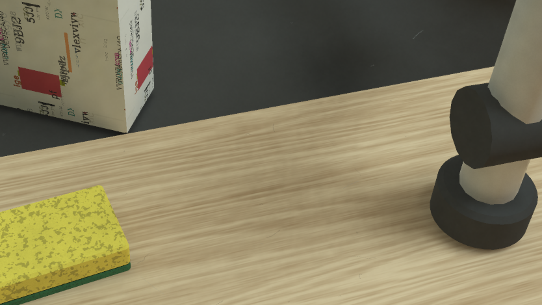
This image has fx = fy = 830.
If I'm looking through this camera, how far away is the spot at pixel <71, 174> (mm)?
632 millimeters
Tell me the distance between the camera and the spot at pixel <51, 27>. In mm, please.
616 millimeters
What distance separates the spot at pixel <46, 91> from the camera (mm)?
661 millimeters
